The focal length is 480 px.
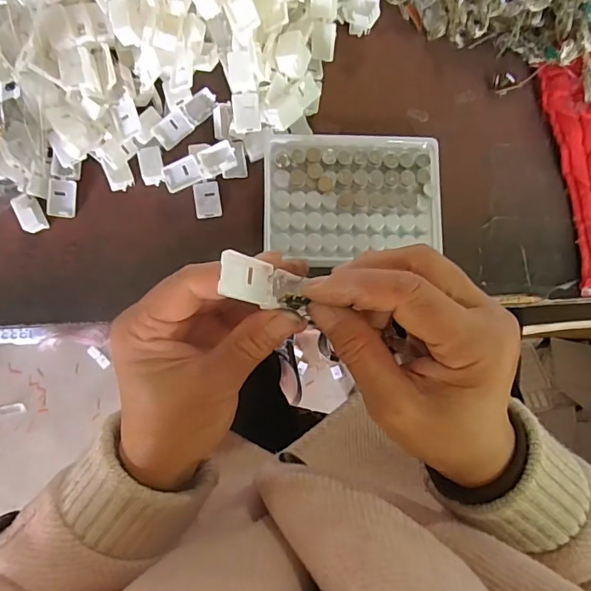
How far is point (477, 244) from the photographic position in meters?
0.39

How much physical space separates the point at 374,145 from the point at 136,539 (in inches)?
11.91

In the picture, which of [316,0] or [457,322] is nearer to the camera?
[457,322]

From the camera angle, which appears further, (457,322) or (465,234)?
(465,234)

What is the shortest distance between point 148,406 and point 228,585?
0.306 feet

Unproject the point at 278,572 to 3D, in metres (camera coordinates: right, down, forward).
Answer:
(-0.008, 0.136, 0.238)

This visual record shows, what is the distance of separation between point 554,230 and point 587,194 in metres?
0.04

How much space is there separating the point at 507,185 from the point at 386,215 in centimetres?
11.5

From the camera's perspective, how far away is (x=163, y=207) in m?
0.37

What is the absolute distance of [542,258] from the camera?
38.6cm

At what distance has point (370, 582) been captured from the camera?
0.20m

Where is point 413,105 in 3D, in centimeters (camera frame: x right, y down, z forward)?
(9.7, -15.6, 39.7)

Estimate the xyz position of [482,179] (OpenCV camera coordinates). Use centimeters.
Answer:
(15.2, -9.5, 39.4)

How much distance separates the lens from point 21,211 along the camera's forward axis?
1.149 ft

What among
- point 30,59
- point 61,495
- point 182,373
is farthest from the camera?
point 30,59

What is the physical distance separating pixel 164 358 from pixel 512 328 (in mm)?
160

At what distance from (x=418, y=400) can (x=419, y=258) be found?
0.06 metres

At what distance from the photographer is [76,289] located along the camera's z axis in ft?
1.18

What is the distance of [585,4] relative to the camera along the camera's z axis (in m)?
0.38

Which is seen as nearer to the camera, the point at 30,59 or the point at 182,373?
the point at 182,373

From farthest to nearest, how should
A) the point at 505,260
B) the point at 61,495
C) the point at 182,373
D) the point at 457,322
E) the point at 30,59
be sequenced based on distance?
the point at 505,260
the point at 30,59
the point at 61,495
the point at 182,373
the point at 457,322

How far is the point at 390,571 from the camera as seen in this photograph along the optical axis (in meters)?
0.20

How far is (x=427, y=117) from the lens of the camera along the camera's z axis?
39.3 centimetres
